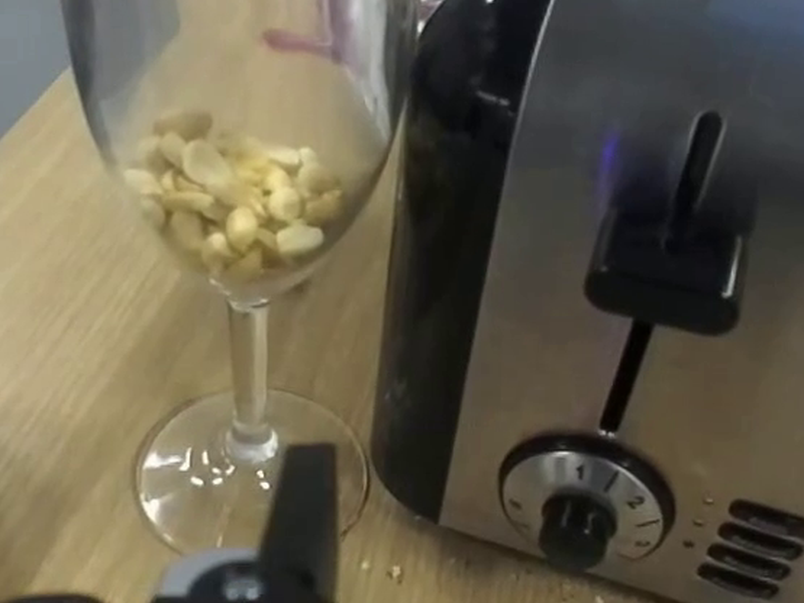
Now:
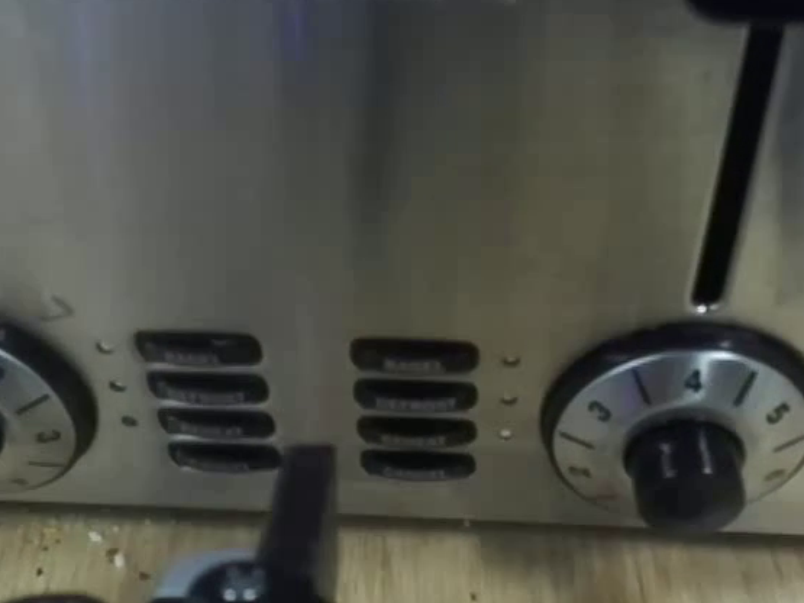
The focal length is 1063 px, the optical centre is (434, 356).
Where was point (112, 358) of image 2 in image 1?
[708, 508]
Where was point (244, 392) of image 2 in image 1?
[786, 552]
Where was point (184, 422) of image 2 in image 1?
[729, 556]
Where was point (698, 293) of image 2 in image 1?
out of view
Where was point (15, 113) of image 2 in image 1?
[754, 372]
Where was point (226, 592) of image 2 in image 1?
on the gripper
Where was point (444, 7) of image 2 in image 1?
out of view
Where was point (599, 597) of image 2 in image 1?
out of view
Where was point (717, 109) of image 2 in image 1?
out of view
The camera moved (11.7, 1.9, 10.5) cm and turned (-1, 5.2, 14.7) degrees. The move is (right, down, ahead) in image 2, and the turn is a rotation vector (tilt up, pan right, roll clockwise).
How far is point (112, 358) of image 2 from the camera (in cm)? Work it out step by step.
Same point in image 1: (708, 508)
Lens distortion: small
Without the rotation = (708, 508) rotated by (1, -5.2, -14.7) degrees = (634, 426)
Parallax in x = 634 − 112 = 522 px
Pixels from centre = 634 − 434 = 200 px
Depth = (focal length × move right − pixels from centre × move ahead) / parallax = (1063 × 11.7 − 200 × 10.5) / 522 = (12437.1 − 2100) / 522 = 10337.1 / 522 = 19.8 cm
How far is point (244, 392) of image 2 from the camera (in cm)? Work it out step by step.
Same point in image 1: (786, 552)
Lens distortion: small
Without the rotation = (786, 552) rotated by (1, -5.2, -14.7) degrees = (716, 447)
Parallax in x = 716 − 244 = 472 px
Pixels from centre = 716 − 434 = 282 px
Depth = (focal length × move right − pixels from centre × move ahead) / parallax = (1063 × 11.7 − 282 × 10.5) / 472 = (12437.1 − 2961) / 472 = 9476.1 / 472 = 20.1 cm
